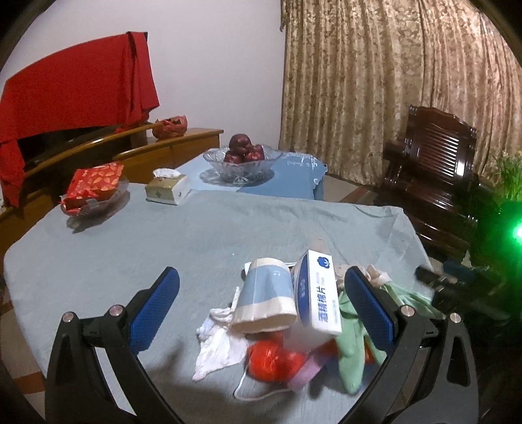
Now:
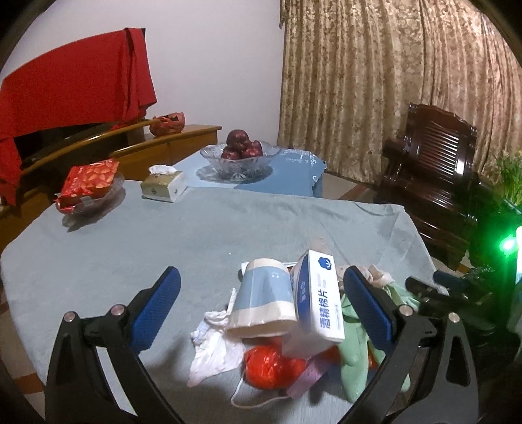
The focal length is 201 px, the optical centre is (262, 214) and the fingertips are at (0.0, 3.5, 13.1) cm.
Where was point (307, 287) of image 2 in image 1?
[306, 284]
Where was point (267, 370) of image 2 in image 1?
[269, 363]
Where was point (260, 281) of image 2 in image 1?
[262, 280]
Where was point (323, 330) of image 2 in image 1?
[321, 323]
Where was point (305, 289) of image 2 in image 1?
[304, 286]
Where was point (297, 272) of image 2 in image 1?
[297, 271]
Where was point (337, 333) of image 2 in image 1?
[334, 326]
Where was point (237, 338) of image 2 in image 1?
[240, 333]
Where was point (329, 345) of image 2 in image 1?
[327, 339]
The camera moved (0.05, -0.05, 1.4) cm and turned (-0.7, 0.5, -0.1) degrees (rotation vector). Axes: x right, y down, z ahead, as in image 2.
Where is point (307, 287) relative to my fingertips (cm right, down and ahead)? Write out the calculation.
In image 1: (306, 284)
Lens distortion: small
Corrected for the turn = (306, 284) rotated by (0.7, -0.5, 0.1) degrees = (304, 281)
Shift in y = 281 − 287 = -6 px, too small to triangulate
Depth ≈ 17.1 cm
Right of the camera ≈ 4.1 cm
Down from the camera ≈ 6.7 cm
From the fingertips = (right, down, depth) − fingertips = (4.1, 6.7, 17.1) − (0.0, 3.5, 13.1) = (4.1, 3.2, 4.0) cm
Would the fingertips close on that exact spot? no
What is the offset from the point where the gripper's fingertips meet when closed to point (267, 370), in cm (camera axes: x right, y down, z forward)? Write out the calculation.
In image 1: (269, 363)
Lens distortion: too large to triangulate
Depth ≈ 14.3 cm
Right of the camera ≈ 0.5 cm
Down from the camera ≈ 14.3 cm
From the fingertips = (right, down, depth) − fingertips = (0.5, 14.3, 14.3) − (0.0, 3.5, 13.1) = (0.5, 10.8, 1.2) cm
Would the fingertips close on that exact spot? no
